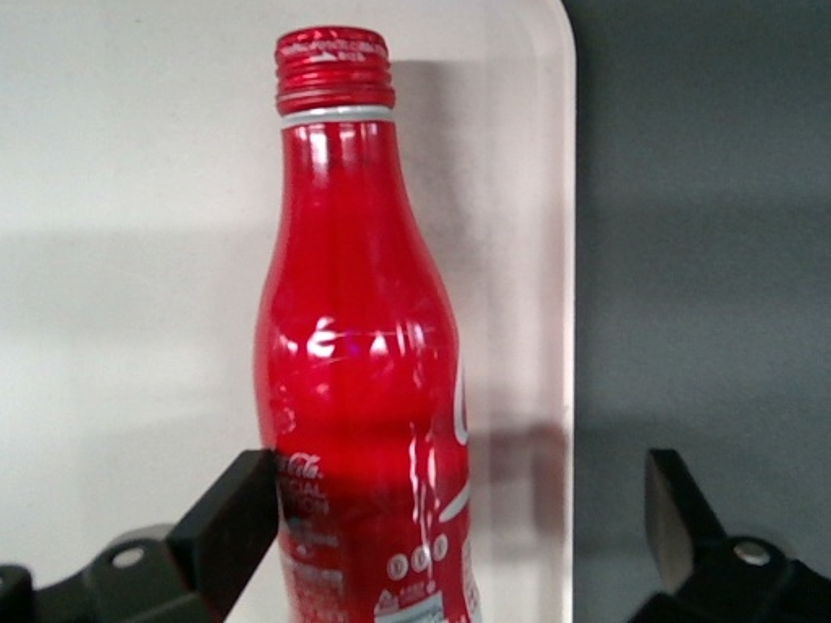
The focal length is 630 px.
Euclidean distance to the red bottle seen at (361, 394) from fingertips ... 3.5 centimetres
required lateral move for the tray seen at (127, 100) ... Left
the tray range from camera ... 17.8 centimetres
